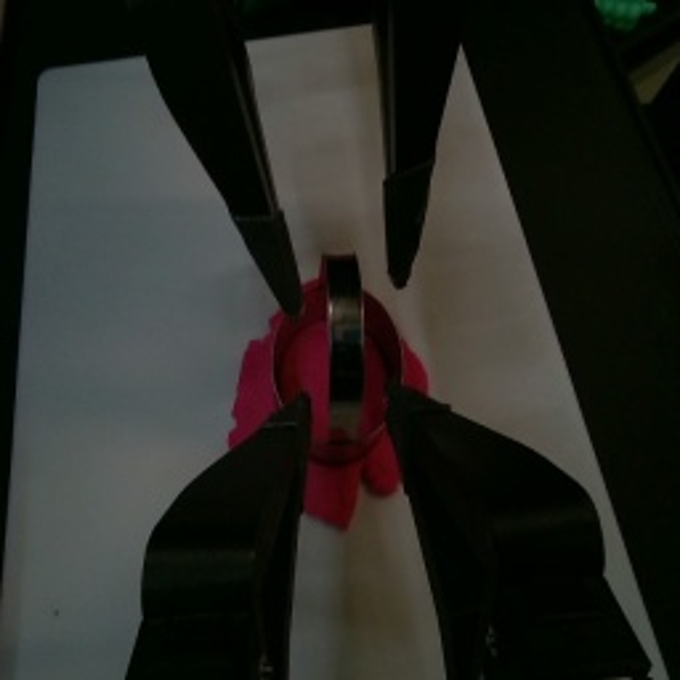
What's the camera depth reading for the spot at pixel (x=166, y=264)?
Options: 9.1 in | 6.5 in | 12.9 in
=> 9.1 in
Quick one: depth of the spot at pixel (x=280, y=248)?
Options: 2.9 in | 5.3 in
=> 5.3 in
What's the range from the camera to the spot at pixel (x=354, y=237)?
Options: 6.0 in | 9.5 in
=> 9.5 in
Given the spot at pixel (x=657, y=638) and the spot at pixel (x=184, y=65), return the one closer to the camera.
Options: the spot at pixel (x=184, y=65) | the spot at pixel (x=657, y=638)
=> the spot at pixel (x=184, y=65)
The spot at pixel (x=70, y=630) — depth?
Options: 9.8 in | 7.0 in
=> 7.0 in
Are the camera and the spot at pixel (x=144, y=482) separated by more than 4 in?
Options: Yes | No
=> Yes
